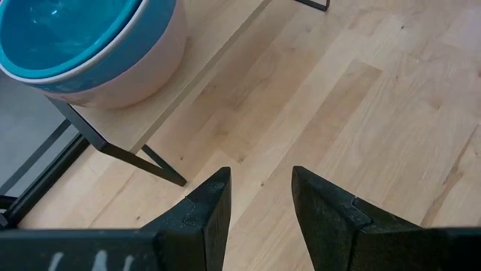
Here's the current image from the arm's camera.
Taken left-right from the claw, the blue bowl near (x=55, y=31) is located 7.3 inches left.
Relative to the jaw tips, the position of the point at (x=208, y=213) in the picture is lower.
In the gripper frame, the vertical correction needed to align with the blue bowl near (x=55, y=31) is 2.9 inches up.
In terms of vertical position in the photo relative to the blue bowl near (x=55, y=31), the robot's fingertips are further down.
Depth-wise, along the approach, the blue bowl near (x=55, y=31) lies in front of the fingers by 5.9 inches.
